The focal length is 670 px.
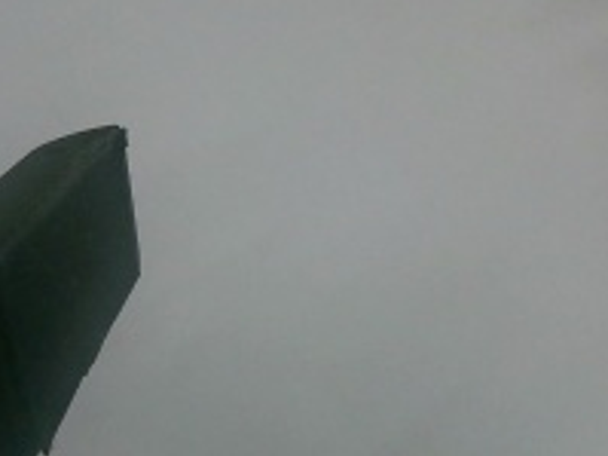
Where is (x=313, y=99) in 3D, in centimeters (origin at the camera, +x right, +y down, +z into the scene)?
(0.4, -5.4, 27.9)

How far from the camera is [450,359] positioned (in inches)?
7.96

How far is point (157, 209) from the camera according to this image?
232 mm

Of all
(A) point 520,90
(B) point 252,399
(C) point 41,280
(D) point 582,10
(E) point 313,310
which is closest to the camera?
(C) point 41,280

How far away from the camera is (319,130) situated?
266mm

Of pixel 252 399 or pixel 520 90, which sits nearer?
pixel 252 399

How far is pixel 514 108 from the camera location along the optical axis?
0.287 meters

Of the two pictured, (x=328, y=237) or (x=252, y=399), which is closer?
(x=252, y=399)

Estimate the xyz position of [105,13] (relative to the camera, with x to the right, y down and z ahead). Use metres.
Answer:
(-0.091, -0.099, 0.307)

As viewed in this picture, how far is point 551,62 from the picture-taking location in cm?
31.4

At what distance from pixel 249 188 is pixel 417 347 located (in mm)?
84

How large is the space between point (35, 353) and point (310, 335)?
0.137 m

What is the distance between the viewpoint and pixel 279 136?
26.2 cm

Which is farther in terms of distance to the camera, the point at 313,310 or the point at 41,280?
the point at 313,310

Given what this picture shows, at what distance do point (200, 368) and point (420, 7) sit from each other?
0.745ft

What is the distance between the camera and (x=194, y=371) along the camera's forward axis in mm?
193

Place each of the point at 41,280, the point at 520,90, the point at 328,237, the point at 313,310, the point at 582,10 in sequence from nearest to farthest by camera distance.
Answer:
the point at 41,280, the point at 313,310, the point at 328,237, the point at 520,90, the point at 582,10

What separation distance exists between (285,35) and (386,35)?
4.9 centimetres

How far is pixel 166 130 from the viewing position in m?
0.259

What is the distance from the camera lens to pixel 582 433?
190mm

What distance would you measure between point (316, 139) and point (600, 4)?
0.678 ft

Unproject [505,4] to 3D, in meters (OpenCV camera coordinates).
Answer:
(0.109, -0.121, 0.346)

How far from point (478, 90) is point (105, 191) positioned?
0.237 m
